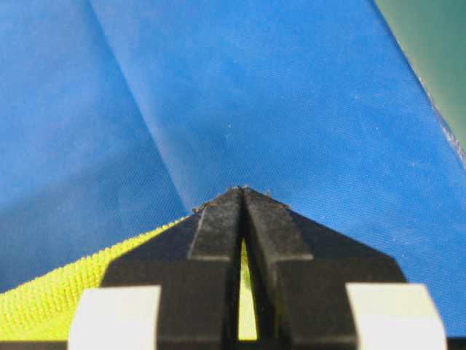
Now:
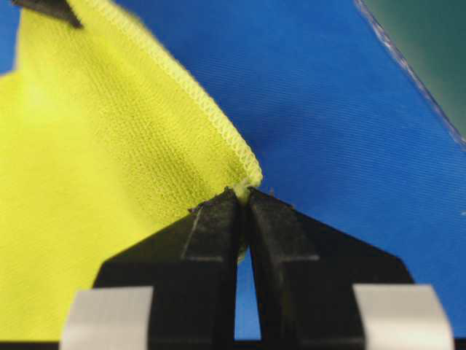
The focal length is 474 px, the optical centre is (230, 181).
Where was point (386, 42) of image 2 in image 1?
out of view
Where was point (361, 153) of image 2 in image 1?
[444, 284]
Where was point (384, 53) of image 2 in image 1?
out of view
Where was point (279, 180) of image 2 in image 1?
hidden
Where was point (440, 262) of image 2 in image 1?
out of view
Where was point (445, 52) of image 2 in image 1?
out of view
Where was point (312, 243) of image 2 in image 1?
on the gripper
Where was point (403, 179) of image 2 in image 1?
out of view
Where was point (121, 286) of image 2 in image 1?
on the gripper
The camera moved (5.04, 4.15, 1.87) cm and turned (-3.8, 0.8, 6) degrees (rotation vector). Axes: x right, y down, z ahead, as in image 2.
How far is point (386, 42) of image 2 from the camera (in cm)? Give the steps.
Same point in image 1: out of view, so can't triangulate
Estimated depth: about 26.3 cm
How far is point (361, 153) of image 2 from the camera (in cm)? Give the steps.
Same point in image 1: (444, 284)
Lens distortion: small
Corrected for the turn = (444, 284) rotated by (3.8, -0.8, -6) degrees = (442, 229)
Disparity in x = 442 - 361 = 81 px
Pixels from centre = 442 - 230 = 212 px
Depth = (focal length * move right - pixels from centre * move ahead) / disparity = (474 * 5.04 - 212 * 1.87) / 81 = (2388.96 - 396.44) / 81 = 1992.52 / 81 = 24.6 cm
